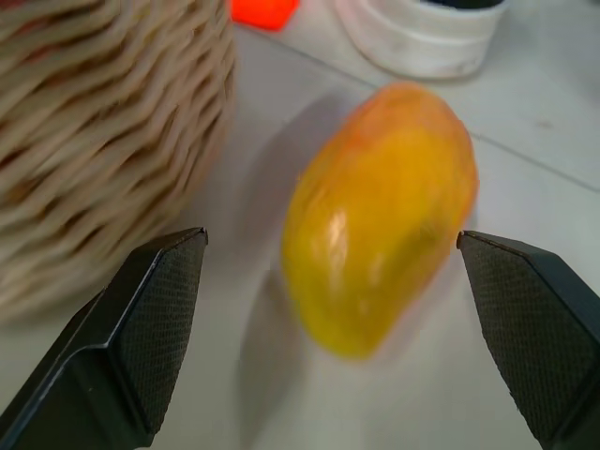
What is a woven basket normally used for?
It is normally used for holding or carrying things.

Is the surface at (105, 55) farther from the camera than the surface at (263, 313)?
No

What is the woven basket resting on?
A pale, whitish surface

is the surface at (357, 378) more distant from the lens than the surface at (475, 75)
No

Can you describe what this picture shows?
Two dark gripper fingers are positioned around a yellow-orange, mango-like fruit on a pale surface, with a woven basket, a white round object and a bright orange-red item nearby.

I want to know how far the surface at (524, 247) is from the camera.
Maybe 79 millimeters.

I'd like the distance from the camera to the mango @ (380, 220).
Its depth is about 107 millimeters.

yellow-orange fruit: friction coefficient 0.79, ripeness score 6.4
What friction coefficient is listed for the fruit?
The listed friction coefficient is 0.79.

